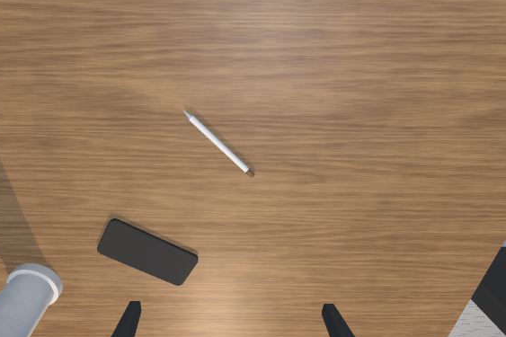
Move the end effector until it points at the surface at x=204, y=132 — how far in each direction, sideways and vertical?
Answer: Left 2.5 cm, then up 1.5 cm.
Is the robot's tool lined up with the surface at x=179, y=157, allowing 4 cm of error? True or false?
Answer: False.
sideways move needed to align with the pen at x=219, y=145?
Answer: Left 0.5 cm.
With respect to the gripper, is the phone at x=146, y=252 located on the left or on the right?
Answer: Left.
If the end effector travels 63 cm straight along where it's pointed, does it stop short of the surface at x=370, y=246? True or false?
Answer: False.
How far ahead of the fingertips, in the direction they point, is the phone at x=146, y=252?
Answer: Approx. 29.3 cm.
